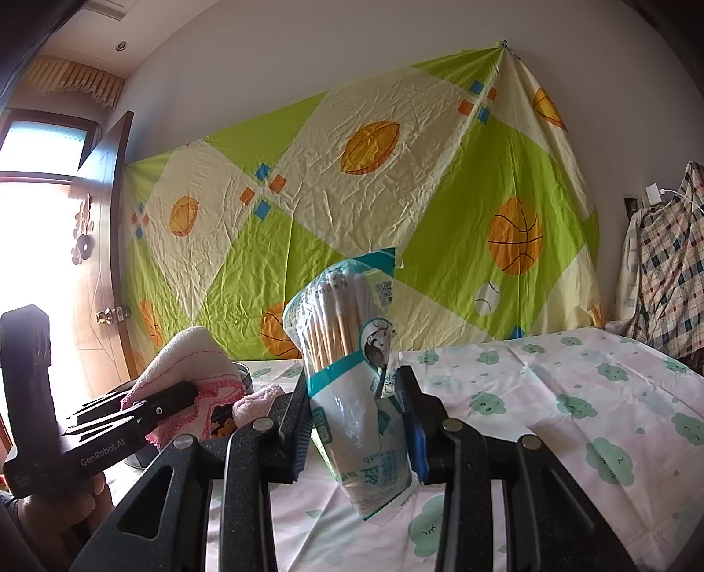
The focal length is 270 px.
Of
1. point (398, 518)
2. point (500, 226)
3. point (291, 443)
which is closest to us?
point (291, 443)

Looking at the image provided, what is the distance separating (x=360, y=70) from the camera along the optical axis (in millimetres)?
501

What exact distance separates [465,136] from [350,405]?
0.598 meters

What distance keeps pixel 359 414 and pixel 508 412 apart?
26.4cm

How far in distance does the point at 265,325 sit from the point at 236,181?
379 millimetres

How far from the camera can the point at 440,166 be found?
0.492 m

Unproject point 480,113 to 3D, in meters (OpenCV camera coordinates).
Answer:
(0.280, -0.425, 0.447)

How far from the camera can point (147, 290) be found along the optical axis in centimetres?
72.7

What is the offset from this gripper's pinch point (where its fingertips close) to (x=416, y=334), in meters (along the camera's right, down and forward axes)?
(0.133, 0.032, 0.448)

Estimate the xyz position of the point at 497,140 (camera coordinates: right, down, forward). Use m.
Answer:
(0.314, -0.358, 0.454)

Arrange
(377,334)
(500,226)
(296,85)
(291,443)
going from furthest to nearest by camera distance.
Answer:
(296,85) > (500,226) > (377,334) > (291,443)

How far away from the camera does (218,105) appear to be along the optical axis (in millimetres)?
608

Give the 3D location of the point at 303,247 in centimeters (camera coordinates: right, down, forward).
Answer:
(-11.4, -12.2, 57.9)

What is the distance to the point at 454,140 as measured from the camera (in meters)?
0.478

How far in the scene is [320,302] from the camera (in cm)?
10.7

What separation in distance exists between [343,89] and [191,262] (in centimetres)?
61.7

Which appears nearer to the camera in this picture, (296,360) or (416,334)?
(416,334)

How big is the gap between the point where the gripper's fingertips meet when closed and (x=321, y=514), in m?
0.137

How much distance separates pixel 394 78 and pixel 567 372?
70.4 cm

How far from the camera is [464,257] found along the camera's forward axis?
52.6 centimetres

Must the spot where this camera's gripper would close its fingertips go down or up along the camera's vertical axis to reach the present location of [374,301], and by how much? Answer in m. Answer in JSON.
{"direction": "up", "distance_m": 0.037}

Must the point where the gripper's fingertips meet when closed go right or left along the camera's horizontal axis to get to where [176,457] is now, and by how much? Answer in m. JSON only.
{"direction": "left", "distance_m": 0.052}

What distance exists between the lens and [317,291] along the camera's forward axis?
109mm

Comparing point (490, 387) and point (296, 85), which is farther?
point (296, 85)

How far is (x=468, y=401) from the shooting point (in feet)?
1.025

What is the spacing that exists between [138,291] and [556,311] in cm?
125.3

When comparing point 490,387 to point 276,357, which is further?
point 276,357
